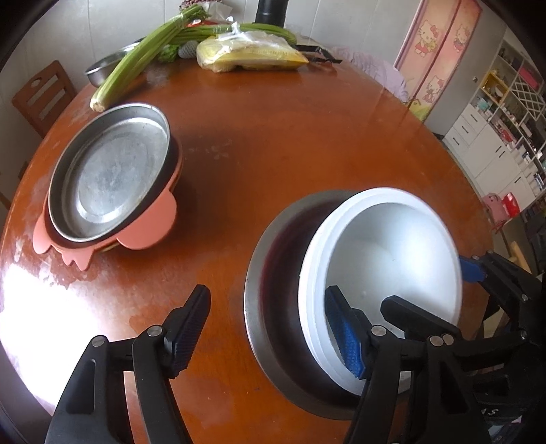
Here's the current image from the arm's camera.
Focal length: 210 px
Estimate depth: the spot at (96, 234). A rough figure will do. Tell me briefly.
Roughly 130 mm from the viewpoint.
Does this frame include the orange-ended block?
No.
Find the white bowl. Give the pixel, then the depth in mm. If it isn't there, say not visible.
(385, 259), 132 mm
